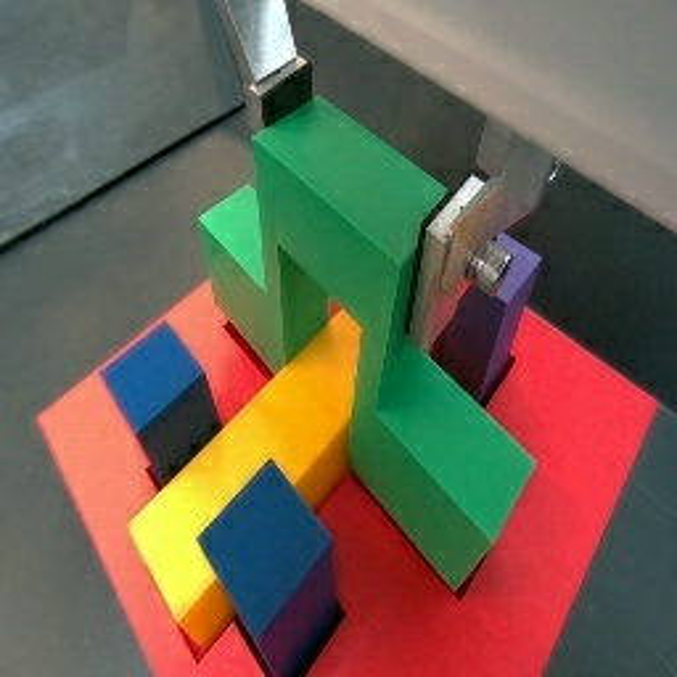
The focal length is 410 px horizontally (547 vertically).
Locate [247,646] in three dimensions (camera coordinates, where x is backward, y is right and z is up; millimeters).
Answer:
(-160, -33, -90)

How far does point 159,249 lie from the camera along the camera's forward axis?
0.362 metres

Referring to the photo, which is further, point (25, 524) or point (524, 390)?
point (25, 524)

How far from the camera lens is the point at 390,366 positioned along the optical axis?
0.459ft

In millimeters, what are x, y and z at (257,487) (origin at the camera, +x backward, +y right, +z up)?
(-132, -23, -36)

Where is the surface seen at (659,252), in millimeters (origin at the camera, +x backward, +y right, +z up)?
(-246, 198, 39)

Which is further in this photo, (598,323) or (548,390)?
(598,323)

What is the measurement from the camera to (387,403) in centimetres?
15.3

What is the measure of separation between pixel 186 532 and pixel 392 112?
1.013 ft

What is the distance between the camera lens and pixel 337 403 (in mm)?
180

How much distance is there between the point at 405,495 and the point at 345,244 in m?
0.080

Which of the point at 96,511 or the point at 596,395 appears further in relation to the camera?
the point at 596,395

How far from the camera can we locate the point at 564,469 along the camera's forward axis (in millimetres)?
192

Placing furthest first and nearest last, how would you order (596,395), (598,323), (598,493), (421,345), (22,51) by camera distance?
(22,51) → (598,323) → (596,395) → (598,493) → (421,345)

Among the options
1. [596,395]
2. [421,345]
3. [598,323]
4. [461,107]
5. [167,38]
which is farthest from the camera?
[167,38]

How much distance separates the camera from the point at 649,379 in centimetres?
27.1

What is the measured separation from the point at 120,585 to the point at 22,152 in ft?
1.149

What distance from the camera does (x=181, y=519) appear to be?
6.14 inches

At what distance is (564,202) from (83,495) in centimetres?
31.3

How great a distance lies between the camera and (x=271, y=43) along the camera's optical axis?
0.134 metres

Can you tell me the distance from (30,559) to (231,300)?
161 mm

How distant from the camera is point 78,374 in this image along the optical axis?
11.65 inches

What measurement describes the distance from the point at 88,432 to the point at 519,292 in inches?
8.44
